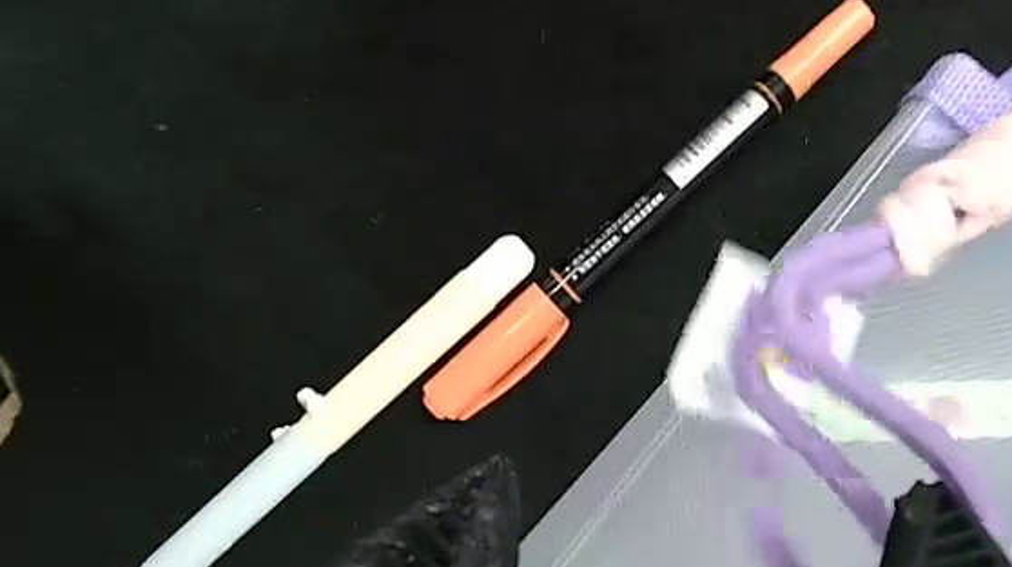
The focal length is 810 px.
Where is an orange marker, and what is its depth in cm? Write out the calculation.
Pixel: (521, 336)
Edges: (438, 415), (865, 4)
Span in the image = √((865 − 438)² + (415 − 4)²) = 593 px
Physical span ≈ 13.7 cm
Depth = focal length × physical span ÷ span in the image = 810 × 13.7 ÷ 593 = 18.7 cm
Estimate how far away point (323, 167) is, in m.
0.19
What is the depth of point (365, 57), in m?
0.18
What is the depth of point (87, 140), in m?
0.18
